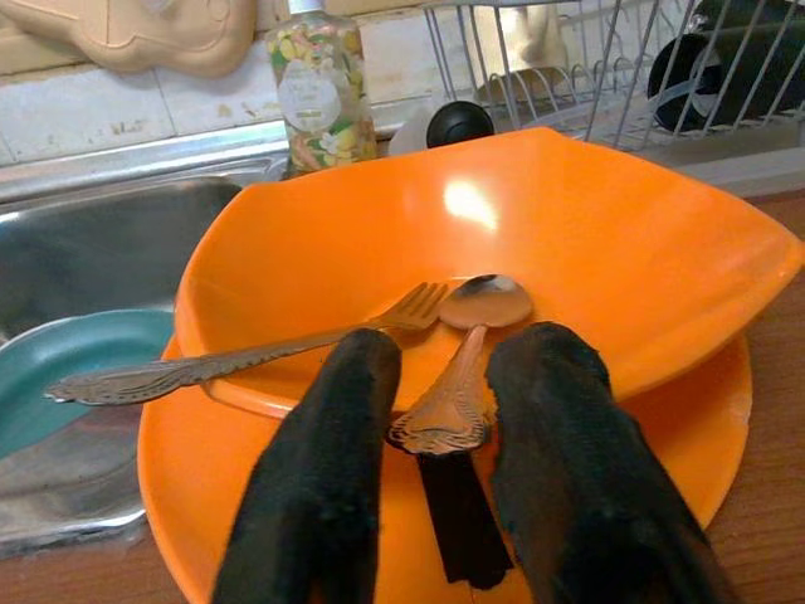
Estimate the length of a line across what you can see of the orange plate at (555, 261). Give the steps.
Actual size ≈ 19.7 cm
Opposite edges: (213, 225), (783, 285)
Size in pixels = √((783 − 213)² + (285 − 225)²) = 573 px
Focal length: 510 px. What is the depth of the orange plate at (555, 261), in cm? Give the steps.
Distance from the camera = focal length × actual size ÷ size in pixels = 510 × 19.7 ÷ 573 = 17.5 cm
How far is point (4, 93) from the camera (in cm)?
54.4
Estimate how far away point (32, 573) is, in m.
0.164
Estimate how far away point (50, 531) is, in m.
0.170
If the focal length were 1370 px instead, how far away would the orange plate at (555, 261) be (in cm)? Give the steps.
Distance from the camera = focal length × actual size ÷ size in pixels = 1370 × 19.7 ÷ 573 = 47.1 cm
